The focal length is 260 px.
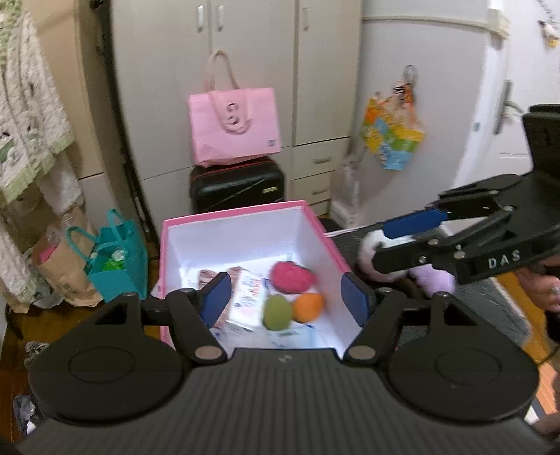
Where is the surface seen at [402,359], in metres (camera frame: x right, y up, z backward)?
(0.030, -0.036, -0.053)

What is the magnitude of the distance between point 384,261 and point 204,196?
2.588 ft

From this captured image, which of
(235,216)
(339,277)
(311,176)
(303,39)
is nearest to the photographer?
(339,277)

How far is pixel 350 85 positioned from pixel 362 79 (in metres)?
0.070

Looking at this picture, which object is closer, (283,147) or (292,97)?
(292,97)

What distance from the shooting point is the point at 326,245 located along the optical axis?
32.5 cm

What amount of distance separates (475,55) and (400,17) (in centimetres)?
40.2

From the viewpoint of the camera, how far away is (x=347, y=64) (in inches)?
41.48

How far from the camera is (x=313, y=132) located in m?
1.198

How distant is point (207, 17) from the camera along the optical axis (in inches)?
27.45

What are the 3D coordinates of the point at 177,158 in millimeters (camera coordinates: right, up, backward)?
(-420, 225, -962)

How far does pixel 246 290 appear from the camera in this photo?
336mm

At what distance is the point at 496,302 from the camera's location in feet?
1.130

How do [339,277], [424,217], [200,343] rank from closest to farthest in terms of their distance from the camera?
[200,343] < [424,217] < [339,277]

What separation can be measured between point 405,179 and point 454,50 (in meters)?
0.585

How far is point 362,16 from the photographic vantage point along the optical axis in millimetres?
955

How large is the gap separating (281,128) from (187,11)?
649 mm

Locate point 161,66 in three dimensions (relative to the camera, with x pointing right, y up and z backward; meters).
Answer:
(-0.425, 0.523, -0.736)

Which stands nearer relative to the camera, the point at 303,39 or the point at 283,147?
the point at 303,39

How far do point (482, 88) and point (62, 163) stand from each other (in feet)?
5.080

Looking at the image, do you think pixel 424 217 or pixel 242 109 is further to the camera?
pixel 242 109

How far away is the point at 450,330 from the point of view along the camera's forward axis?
0.200 feet

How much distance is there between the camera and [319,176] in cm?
137.7
